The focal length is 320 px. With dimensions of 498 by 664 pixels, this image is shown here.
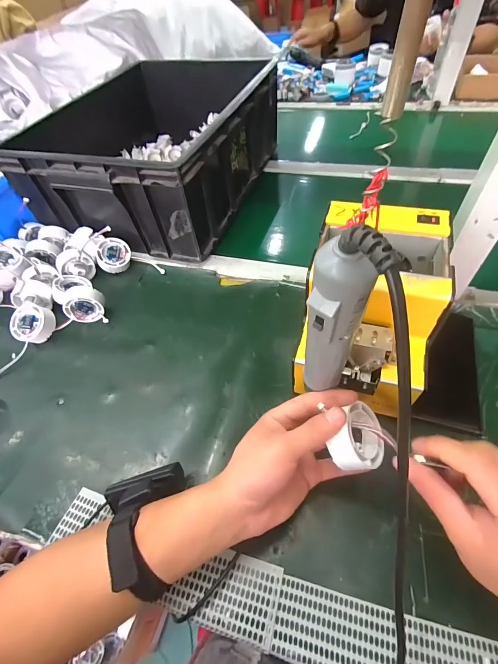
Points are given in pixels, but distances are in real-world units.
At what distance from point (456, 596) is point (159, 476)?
0.271m

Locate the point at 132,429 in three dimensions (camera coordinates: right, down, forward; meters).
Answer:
(-0.139, 0.116, 0.382)

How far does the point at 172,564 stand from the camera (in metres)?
0.246

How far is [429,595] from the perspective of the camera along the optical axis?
266mm

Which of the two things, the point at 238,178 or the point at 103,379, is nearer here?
the point at 103,379

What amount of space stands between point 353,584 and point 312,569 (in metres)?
0.035

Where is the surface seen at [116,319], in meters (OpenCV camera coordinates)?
(-0.205, -0.019, 0.496)

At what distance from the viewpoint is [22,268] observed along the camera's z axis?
0.504m

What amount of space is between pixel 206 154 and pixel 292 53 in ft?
3.320

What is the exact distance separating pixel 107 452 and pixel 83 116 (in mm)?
694

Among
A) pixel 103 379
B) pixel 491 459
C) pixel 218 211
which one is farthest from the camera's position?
pixel 218 211

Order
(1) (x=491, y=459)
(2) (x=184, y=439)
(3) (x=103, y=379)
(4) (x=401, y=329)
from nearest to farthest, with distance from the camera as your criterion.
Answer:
(4) (x=401, y=329)
(1) (x=491, y=459)
(2) (x=184, y=439)
(3) (x=103, y=379)

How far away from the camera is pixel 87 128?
689mm

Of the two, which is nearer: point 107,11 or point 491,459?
point 491,459

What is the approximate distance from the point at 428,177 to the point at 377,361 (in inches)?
21.56

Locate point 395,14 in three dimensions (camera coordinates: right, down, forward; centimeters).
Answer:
(56.8, -123.2, 124.1)

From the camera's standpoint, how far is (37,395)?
0.423 metres

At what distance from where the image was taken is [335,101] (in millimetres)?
917

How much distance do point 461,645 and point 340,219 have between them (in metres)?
0.384

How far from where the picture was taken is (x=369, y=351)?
0.308 metres

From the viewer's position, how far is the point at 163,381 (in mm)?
413

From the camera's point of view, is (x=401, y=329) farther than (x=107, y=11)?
No

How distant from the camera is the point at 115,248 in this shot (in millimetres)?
546
